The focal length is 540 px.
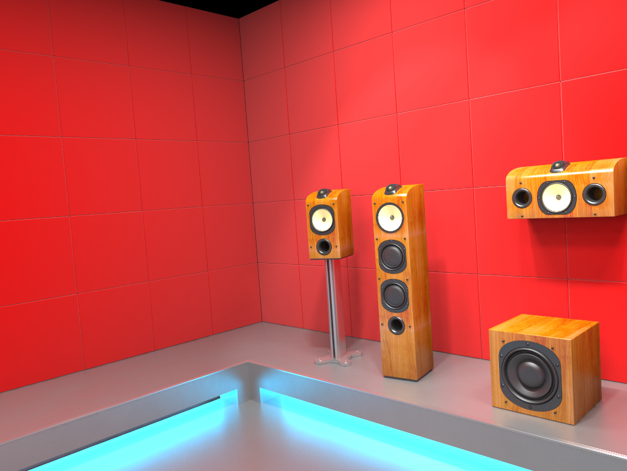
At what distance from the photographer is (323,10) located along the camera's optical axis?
3.77m

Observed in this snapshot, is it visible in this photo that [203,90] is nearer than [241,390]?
No

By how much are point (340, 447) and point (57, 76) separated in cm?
278

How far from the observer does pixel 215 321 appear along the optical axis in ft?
13.9

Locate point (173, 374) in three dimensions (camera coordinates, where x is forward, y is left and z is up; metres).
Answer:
(3.30, 0.85, -0.84)

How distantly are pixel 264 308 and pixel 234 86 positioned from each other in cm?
183

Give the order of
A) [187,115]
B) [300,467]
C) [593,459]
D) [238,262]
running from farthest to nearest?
[238,262] → [187,115] → [300,467] → [593,459]

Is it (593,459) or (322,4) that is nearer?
(593,459)

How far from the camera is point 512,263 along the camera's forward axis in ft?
9.81

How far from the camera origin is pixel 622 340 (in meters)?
2.64

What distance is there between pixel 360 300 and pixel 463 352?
814mm

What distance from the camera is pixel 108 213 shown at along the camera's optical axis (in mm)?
3642

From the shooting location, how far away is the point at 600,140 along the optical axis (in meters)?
2.62

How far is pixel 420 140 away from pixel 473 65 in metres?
0.52

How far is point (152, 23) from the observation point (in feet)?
12.7

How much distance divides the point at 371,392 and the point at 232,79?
9.10 ft

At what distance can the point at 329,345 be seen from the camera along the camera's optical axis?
3.70 metres

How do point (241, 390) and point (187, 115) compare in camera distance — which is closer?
point (241, 390)

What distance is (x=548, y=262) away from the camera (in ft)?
9.35

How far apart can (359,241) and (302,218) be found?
0.57 meters

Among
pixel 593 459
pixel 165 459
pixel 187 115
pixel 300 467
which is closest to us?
pixel 593 459

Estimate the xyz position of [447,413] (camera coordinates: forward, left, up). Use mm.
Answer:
(2447, -603, -802)

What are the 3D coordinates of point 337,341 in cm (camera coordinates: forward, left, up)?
(330, -15, -64)
